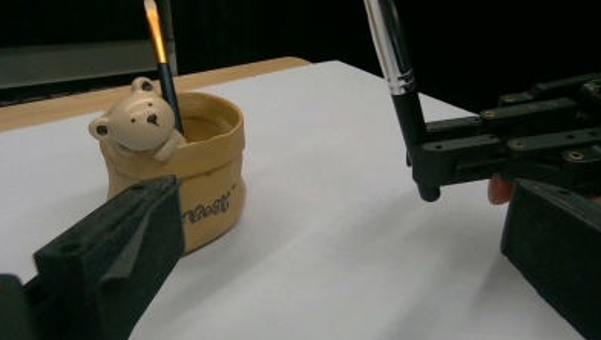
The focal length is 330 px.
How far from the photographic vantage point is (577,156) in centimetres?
14.3

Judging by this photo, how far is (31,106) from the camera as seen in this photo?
1.226 ft

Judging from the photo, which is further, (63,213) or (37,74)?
(37,74)

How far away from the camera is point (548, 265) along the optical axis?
75 mm

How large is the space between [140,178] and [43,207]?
112mm

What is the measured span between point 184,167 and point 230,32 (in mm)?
2206

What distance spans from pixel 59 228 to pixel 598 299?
0.854 feet

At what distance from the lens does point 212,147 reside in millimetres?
179

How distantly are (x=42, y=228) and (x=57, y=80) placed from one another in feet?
4.982

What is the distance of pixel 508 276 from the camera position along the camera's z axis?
22.6cm

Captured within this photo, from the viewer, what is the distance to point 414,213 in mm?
270

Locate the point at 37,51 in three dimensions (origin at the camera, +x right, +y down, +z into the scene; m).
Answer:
(-1.027, -0.465, 1.324)

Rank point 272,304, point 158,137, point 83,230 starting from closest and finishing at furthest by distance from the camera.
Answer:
1. point 83,230
2. point 158,137
3. point 272,304

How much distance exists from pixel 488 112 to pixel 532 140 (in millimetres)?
32

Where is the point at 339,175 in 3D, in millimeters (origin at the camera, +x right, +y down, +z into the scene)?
(36, 5, 303)

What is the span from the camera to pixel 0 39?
1.242 m

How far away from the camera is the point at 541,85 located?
18.5 cm

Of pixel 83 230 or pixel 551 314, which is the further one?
pixel 551 314

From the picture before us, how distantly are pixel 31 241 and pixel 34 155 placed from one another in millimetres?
102

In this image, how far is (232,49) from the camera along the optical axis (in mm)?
2238

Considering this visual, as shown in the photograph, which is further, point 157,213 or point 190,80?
point 190,80

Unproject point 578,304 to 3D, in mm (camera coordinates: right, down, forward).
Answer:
(59, 28, 68)

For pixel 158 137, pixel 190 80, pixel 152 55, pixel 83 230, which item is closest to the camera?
pixel 83 230
